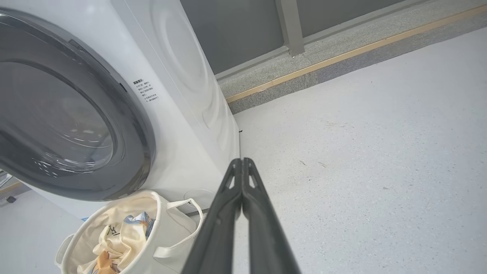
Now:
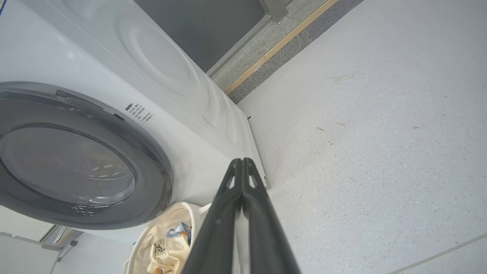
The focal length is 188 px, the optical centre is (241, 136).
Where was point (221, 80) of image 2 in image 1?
[225, 87]
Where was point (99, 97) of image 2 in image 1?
[114, 62]
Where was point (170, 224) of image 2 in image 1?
[130, 210]
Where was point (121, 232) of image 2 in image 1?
[73, 203]
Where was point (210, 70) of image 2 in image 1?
[218, 75]
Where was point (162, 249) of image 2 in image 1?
[116, 232]
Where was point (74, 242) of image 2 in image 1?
[12, 198]
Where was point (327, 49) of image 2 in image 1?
[328, 94]
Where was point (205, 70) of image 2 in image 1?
[214, 74]
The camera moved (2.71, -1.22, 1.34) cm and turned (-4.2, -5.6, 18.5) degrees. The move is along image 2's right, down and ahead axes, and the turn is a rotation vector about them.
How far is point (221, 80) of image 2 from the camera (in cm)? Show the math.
Same point in image 1: (225, 87)
Lens distortion: small
With the camera's turn undone = (225, 87) rotated by (4.2, 5.6, -18.5) degrees = (226, 77)
Disparity in x = 226 − 221 = 5 px, too small to triangulate
Depth by eye ≈ 112.2 cm
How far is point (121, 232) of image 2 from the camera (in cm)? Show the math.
Same point in image 1: (73, 203)
Lens distortion: too large to triangulate
Depth by eye ≈ 67.3 cm
